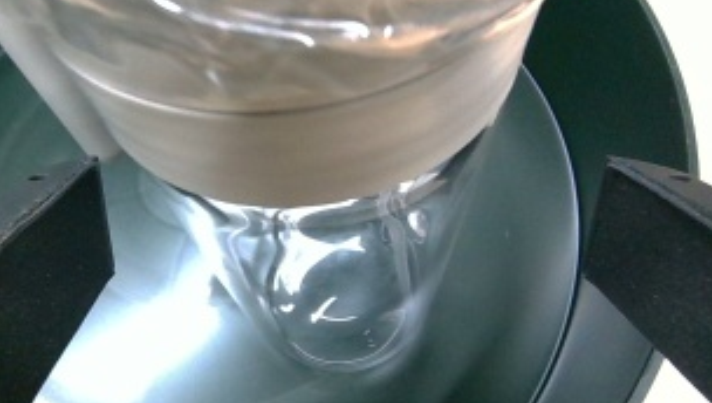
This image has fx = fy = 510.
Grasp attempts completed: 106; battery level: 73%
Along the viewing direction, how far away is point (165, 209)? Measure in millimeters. 202 mm
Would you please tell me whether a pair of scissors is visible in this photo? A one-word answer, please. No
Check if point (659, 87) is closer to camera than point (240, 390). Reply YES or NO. YES
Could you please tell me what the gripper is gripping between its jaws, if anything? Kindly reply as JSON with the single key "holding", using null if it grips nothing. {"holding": null}
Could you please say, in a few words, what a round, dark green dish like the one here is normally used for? Serving or holding food
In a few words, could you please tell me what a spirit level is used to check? Whether a surface is level or plumb
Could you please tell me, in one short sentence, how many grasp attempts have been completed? 106 grasp attempts have been completed.
